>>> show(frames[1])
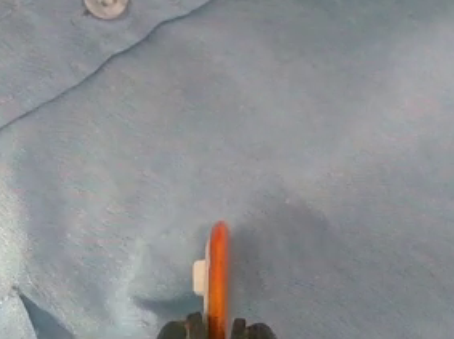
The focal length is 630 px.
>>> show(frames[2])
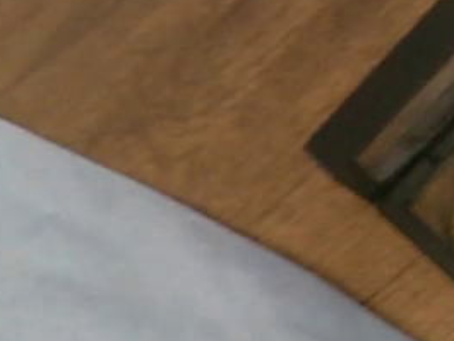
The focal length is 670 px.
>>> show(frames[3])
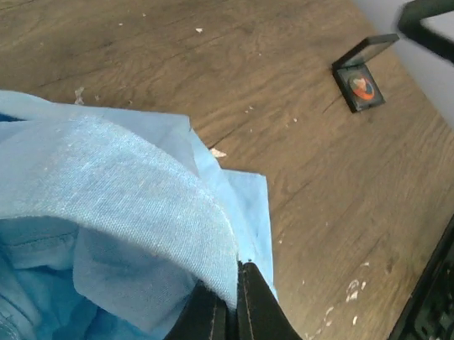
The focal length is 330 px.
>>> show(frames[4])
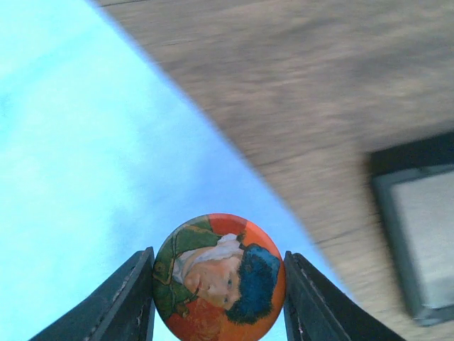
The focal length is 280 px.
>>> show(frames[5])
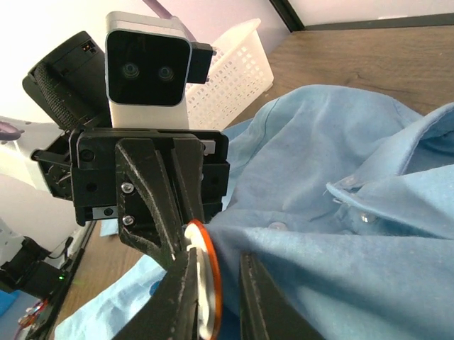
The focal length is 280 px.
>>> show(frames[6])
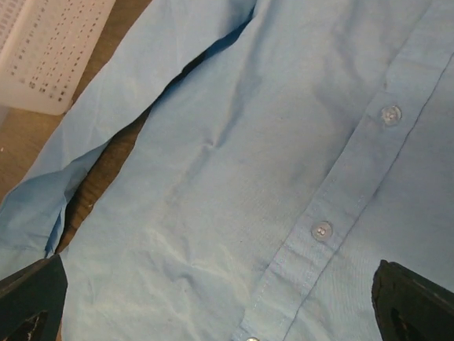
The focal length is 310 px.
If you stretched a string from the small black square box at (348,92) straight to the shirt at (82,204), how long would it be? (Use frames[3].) 462 millimetres.
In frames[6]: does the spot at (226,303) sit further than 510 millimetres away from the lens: No.
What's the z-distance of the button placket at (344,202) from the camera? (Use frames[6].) 193 millimetres.
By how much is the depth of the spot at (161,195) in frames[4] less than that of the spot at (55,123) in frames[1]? 22 millimetres.
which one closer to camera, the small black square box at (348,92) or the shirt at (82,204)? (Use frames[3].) The shirt.
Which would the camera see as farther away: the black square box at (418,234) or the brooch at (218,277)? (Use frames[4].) The black square box.
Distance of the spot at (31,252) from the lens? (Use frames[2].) 253 millimetres.
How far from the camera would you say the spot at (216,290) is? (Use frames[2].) 222 millimetres.
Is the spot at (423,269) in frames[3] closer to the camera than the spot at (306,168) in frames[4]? No.
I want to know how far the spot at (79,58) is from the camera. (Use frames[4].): 143 millimetres.
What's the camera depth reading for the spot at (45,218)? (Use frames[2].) 254 millimetres.
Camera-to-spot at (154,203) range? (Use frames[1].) 151 millimetres.
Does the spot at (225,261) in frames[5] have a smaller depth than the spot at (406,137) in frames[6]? Yes.
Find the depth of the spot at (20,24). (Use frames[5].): 624 millimetres.
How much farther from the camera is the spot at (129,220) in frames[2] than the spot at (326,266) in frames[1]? 93 millimetres.
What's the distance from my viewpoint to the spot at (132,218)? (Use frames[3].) 81 millimetres.
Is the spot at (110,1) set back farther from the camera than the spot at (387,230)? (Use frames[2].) Yes.
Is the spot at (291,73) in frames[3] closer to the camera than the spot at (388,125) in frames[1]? No.
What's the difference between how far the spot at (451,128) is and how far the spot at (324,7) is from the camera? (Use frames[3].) 94 millimetres.
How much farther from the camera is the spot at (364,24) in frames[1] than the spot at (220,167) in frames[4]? 42 millimetres.
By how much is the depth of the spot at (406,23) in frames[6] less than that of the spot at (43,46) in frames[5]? 443 millimetres.
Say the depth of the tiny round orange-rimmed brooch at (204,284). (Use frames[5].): 89 millimetres.
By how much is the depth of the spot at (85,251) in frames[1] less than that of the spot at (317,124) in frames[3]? 295 millimetres.
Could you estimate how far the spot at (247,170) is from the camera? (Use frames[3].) 372 millimetres.
